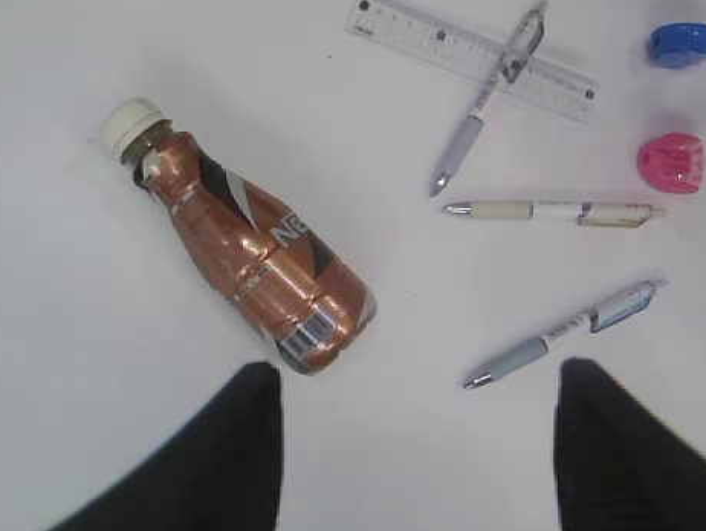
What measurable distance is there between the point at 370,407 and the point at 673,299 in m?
0.207

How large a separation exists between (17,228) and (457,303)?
0.243m

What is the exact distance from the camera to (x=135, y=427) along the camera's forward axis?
1.352 feet

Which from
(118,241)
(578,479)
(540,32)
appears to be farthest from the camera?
(540,32)

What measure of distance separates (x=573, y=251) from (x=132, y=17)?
0.294 meters

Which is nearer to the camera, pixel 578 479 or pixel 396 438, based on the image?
pixel 578 479

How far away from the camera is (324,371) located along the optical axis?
16.95 inches

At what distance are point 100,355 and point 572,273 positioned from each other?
276 mm

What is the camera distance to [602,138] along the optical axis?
0.471 meters

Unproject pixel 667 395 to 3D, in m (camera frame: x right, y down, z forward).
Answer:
(0.197, 0.082, 0.468)

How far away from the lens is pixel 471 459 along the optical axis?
44.3 cm

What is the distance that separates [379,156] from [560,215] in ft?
0.386

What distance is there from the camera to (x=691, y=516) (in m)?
0.075

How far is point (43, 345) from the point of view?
0.406 metres

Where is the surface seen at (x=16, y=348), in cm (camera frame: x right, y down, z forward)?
(-17.1, 4.1, 40.4)

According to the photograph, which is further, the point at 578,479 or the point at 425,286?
the point at 425,286

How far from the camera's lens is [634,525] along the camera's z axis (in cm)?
8.5

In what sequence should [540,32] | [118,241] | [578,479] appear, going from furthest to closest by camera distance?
[540,32] → [118,241] → [578,479]

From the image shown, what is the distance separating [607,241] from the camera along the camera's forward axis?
1.531ft

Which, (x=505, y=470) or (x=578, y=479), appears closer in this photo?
(x=578, y=479)

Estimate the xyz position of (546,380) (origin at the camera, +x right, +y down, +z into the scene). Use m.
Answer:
(0.117, 0.069, 0.454)

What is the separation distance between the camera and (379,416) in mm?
435

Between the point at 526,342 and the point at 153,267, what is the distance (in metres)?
0.220
